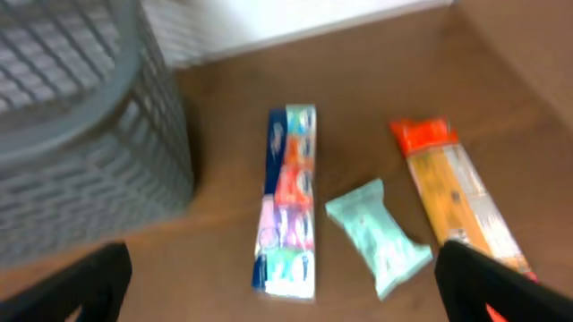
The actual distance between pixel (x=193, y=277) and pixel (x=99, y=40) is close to 34.5 cm.
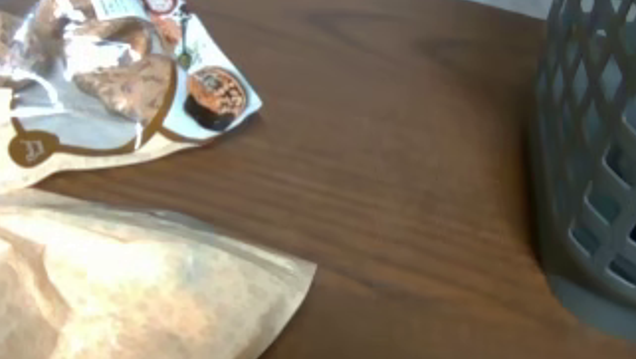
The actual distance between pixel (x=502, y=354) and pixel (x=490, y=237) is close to 7.8 cm.
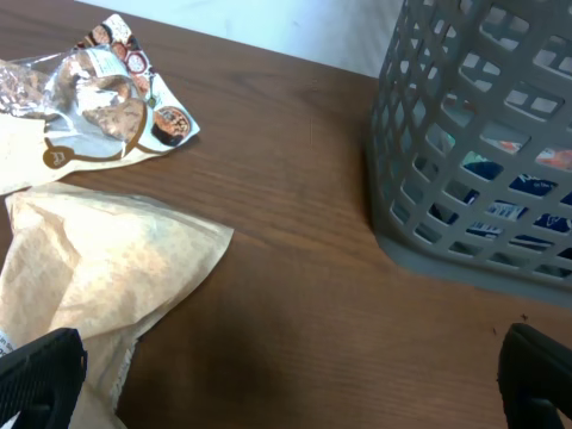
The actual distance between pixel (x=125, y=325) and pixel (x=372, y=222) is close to 22.8 cm.
